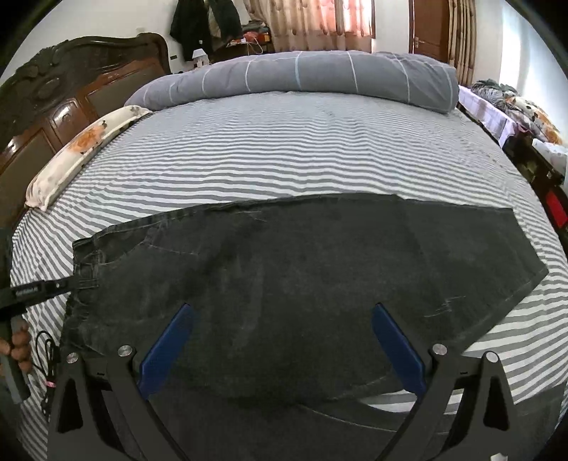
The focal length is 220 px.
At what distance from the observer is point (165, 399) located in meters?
0.138

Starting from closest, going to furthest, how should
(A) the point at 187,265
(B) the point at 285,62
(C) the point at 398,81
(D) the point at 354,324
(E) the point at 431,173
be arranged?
(D) the point at 354,324
(A) the point at 187,265
(E) the point at 431,173
(C) the point at 398,81
(B) the point at 285,62

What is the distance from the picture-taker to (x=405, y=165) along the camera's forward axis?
33.0 centimetres

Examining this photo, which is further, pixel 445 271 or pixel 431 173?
pixel 431 173

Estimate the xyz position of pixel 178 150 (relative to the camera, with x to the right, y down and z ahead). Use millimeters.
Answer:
(-231, -204, 420)

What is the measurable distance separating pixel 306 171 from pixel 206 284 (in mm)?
221

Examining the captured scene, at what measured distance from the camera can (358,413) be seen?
0.409 feet

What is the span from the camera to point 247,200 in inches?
11.47

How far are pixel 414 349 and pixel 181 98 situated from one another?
104.7cm

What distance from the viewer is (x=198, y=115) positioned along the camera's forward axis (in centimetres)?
58.0

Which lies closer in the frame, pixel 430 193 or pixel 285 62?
pixel 430 193

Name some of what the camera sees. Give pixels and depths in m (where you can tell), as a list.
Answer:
- pillow [82, 145]
- dark wood headboard [64, 84]
- roll [302, 74]: 0.597 m
- pants [302, 277]: 0.202 m

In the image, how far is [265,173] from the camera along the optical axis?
0.325 m

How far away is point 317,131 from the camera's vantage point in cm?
41.5

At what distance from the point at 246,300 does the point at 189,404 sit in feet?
0.371

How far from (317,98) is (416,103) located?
0.374 meters

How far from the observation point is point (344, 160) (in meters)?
0.339

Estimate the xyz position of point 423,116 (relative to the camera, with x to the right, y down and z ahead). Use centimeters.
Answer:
(46.0, -41.0, 51.5)
